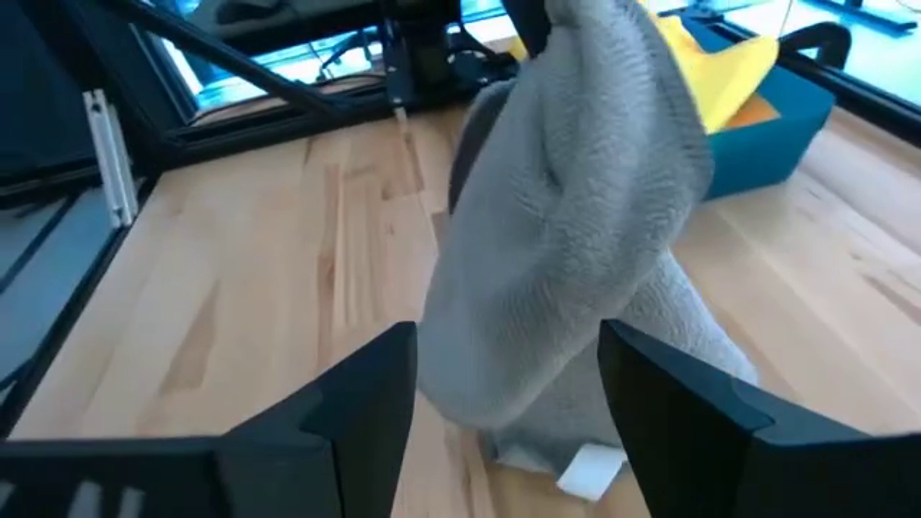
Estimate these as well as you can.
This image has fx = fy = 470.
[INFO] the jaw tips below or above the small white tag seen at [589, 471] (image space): above
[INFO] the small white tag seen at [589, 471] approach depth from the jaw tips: 75mm
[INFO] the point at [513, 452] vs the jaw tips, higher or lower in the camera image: lower
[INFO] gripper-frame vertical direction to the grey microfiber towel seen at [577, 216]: up
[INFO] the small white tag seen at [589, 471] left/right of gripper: right
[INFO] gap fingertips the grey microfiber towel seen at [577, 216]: 38mm
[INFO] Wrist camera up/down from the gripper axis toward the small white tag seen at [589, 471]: down
